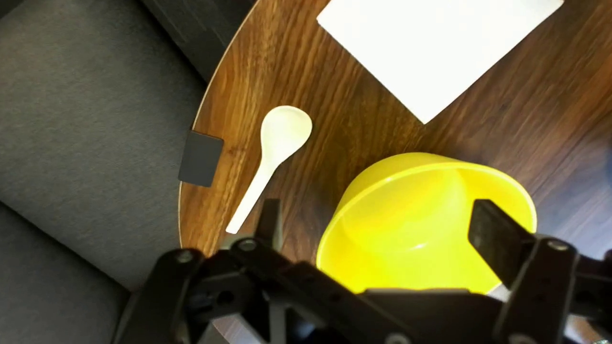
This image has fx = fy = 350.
[request] Which object, point (272, 98) or point (554, 309), has more distance to the camera?
[reply] point (272, 98)
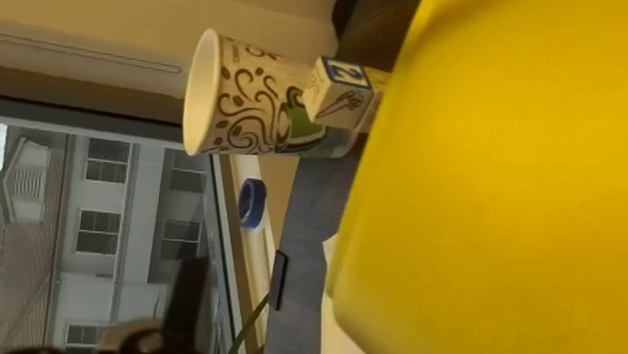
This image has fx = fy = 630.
[request] Which object, point (193, 102) or point (11, 234), has more distance to the camera?
[reply] point (11, 234)
